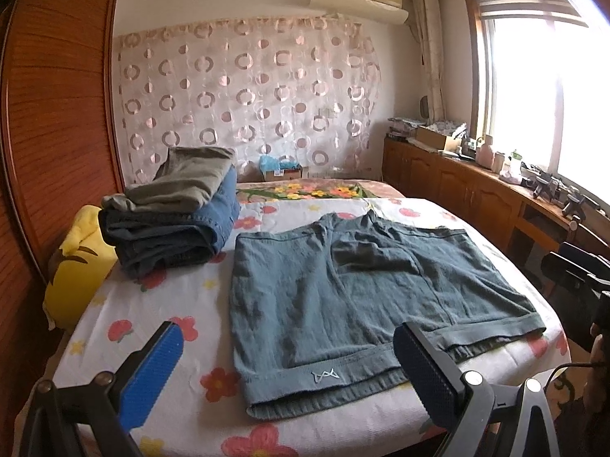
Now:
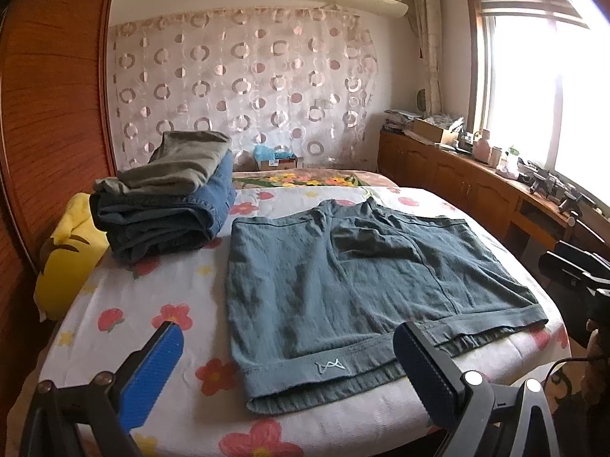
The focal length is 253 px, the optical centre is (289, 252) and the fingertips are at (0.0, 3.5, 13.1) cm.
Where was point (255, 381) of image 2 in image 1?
[254, 388]
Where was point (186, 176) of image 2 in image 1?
[190, 194]
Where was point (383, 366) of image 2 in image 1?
[377, 376]
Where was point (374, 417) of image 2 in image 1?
[367, 424]
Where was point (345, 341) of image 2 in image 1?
[341, 351]
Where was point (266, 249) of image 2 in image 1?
[268, 263]
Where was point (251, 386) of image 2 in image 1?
[251, 394]
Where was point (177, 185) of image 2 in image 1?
[182, 203]
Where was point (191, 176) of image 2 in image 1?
[196, 194]
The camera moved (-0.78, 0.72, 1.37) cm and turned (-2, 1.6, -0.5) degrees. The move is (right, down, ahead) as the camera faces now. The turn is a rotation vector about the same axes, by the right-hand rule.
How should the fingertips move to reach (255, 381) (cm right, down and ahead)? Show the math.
In image 1: (254, 388)
Lens distortion: too large to triangulate
Depth ≈ 15.5 cm
Right of the camera ≈ -2.3 cm
Down from the camera ≈ 8.8 cm
From the fingertips = (right, down, depth) - fingertips = (-2.3, 8.8, 15.5) - (0.0, 3.5, 13.1) = (-2.3, 5.3, 2.4) cm
Between the fingers? no
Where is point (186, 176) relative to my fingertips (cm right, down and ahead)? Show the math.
In image 1: (190, 194)
Lens distortion: small
Without the rotation = (190, 194) rotated by (2, -1.6, 0.5) degrees = (181, 183)
Shift in y = 183 - 176 = 7 px, too small to triangulate
Depth ≈ 26.3 cm
Right of the camera ≈ -11.8 cm
Down from the camera ≈ -8.7 cm
From the fingertips = (right, down, depth) - fingertips = (-11.8, -8.7, 26.3) - (0.0, 3.5, 13.1) = (-11.8, -12.2, 13.2) cm
Between the fingers? no
